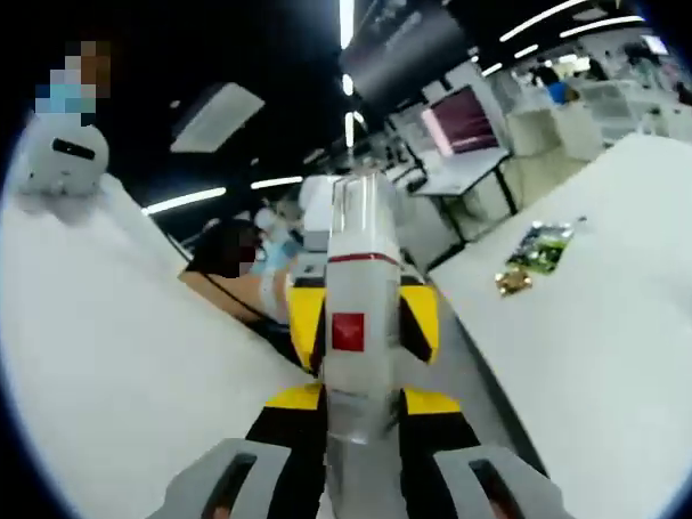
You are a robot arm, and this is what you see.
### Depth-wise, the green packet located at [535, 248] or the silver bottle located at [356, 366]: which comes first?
The silver bottle.

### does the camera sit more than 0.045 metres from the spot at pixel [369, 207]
Yes.

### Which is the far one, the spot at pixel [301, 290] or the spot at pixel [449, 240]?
The spot at pixel [449, 240].

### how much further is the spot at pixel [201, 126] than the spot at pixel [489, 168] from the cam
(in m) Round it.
1.31 metres.

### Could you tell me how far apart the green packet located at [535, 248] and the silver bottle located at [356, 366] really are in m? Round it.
0.47 metres.

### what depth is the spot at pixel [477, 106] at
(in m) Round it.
0.53 metres.

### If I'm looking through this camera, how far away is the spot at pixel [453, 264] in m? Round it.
0.53 metres.

